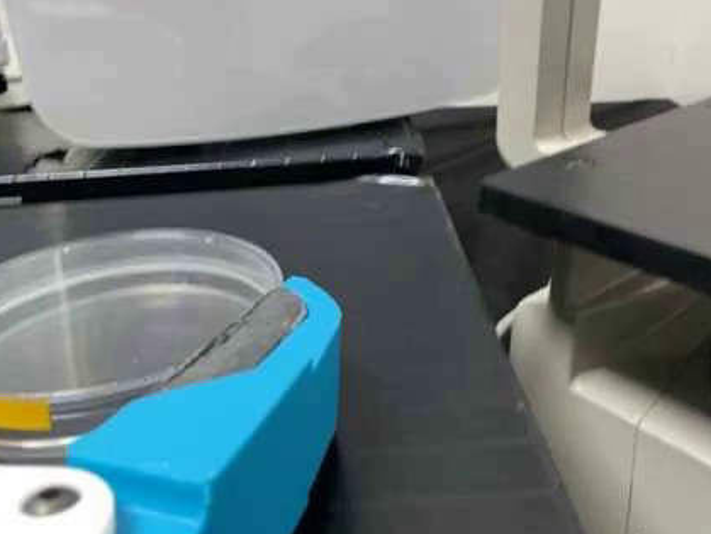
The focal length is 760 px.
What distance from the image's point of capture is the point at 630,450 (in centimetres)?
29.2

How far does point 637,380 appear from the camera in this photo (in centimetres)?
30.6

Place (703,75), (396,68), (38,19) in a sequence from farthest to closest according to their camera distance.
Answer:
1. (703,75)
2. (396,68)
3. (38,19)

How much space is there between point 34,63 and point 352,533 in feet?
1.03

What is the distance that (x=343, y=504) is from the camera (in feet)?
0.56

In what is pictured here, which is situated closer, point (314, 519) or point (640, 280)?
point (314, 519)

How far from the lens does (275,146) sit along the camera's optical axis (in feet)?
1.42

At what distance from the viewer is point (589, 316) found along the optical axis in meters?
0.31

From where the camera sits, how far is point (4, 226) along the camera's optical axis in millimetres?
337

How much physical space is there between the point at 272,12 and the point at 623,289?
0.23 m

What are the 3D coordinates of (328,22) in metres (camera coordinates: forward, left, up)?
(0.420, 0.015, 0.136)

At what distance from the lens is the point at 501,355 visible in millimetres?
218

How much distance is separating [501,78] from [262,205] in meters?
0.12

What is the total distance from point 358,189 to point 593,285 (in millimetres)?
110

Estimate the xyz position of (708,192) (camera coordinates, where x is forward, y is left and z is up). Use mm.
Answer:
(255, -116, 25)

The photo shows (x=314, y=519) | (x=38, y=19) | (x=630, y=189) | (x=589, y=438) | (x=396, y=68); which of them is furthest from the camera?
(x=396, y=68)

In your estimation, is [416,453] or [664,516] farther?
[664,516]

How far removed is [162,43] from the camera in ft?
1.30

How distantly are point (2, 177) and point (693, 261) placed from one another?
0.35m

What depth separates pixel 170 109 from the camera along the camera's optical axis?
0.41m

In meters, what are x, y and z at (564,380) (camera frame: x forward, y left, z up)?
(0.313, -0.084, -0.045)

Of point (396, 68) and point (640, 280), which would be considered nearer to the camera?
point (640, 280)

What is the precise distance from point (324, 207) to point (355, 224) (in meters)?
0.03
